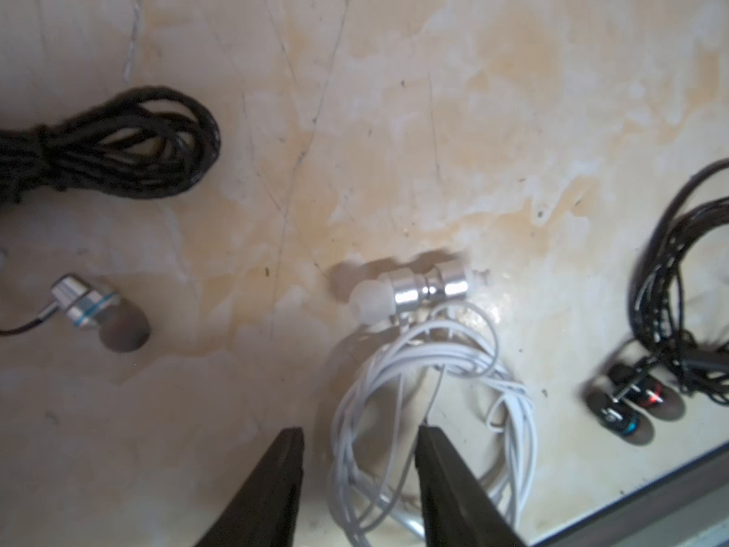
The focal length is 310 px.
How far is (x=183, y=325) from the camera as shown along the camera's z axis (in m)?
0.091

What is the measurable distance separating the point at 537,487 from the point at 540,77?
138 millimetres

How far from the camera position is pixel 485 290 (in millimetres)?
106

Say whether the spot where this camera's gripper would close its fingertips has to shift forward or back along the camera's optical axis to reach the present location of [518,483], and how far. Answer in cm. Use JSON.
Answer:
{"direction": "forward", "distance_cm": 1.9}

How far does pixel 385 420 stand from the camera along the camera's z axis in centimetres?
10.5

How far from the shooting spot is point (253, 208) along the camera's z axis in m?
0.091

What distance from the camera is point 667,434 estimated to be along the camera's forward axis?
126 mm

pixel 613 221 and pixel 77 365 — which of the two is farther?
pixel 613 221

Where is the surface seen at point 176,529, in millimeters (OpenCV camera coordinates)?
(-60, 76, 97)

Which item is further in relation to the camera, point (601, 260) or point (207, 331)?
point (601, 260)

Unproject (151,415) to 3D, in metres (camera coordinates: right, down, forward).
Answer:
(-0.065, 0.040, 0.092)

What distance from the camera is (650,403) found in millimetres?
112

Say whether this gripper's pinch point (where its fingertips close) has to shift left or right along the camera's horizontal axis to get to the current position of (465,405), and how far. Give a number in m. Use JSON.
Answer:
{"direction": "right", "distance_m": 0.037}

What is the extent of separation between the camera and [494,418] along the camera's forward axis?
0.367 feet

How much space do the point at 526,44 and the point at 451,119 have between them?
0.034 metres

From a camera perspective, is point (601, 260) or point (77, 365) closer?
point (77, 365)

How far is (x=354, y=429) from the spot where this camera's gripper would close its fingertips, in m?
0.006

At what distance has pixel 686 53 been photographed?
0.359ft

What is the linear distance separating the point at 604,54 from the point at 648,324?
91 millimetres

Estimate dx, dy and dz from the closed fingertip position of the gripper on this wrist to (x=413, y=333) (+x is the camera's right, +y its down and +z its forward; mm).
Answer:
(17, -31, 4)

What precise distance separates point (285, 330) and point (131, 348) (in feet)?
0.136

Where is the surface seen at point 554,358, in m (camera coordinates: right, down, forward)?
(0.069, 0.029, 0.114)

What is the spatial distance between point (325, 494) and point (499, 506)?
0.215 ft

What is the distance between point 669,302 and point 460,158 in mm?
94

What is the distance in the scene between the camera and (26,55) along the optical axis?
7.8 cm
